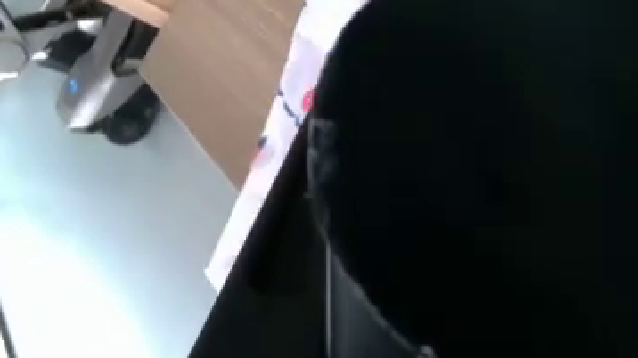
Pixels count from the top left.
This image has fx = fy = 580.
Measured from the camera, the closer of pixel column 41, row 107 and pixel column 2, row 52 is pixel column 2, row 52.
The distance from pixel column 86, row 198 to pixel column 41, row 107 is 0.63 m.
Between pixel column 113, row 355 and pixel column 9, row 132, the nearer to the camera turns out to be pixel column 113, row 355.
